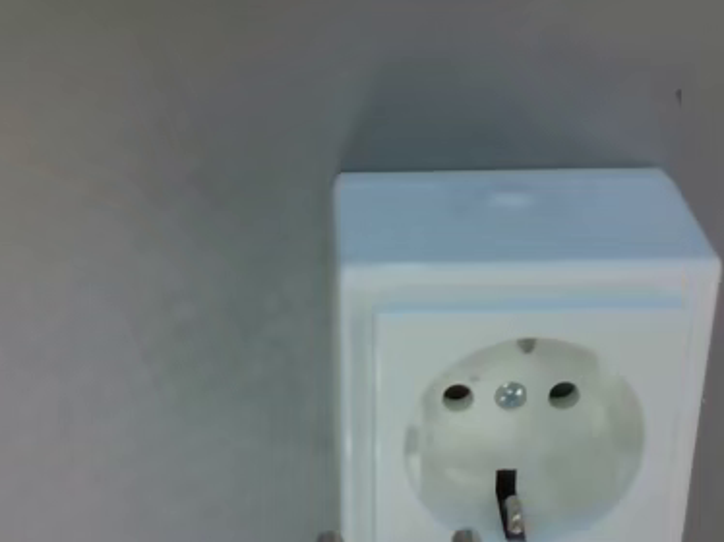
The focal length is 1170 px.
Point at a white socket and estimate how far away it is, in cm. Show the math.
Location: (523, 312)
Endpoints: (339, 376), (703, 369)
Span in the image = √((703 - 339)² + (376 - 369)²) = 364 px
Actual span ≈ 6.0 cm
Depth = focal length · actual span / span in the image = 1170 · 6.0 / 364 = 19.3 cm
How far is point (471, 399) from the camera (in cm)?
21.0
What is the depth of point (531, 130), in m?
0.223
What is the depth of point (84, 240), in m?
0.230
